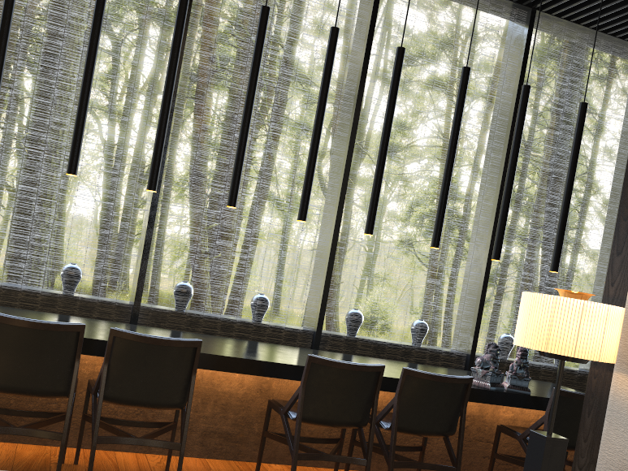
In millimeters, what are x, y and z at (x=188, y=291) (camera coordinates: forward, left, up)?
(5678, 992, -448)

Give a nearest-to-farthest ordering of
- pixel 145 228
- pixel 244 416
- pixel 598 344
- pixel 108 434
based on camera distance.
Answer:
1. pixel 598 344
2. pixel 108 434
3. pixel 244 416
4. pixel 145 228

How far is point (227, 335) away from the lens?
5.74 meters

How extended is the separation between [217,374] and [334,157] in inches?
91.9

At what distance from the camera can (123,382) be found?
3533 millimetres

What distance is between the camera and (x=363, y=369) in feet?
12.7

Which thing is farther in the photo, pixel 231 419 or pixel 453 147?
pixel 453 147

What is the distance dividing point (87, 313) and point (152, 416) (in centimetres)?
141

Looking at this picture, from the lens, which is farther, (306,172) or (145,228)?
(145,228)

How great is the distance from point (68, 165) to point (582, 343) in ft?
9.79

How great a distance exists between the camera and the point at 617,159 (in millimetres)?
7332

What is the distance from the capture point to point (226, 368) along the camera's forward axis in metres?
4.11

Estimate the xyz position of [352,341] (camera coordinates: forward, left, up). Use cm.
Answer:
(610, -33, -91)

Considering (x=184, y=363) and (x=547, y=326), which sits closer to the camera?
(x=547, y=326)

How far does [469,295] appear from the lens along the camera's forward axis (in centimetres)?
648

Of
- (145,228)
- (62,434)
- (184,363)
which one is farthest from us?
(145,228)

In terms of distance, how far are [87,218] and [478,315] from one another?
11.3 feet

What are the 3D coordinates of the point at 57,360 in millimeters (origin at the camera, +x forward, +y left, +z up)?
(3420, 1236, -600)

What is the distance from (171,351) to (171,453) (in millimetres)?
816

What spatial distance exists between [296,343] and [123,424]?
2264 millimetres

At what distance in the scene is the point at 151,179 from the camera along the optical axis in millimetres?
4325

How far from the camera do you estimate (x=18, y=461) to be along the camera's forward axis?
3.74 meters

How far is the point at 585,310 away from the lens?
2558 millimetres
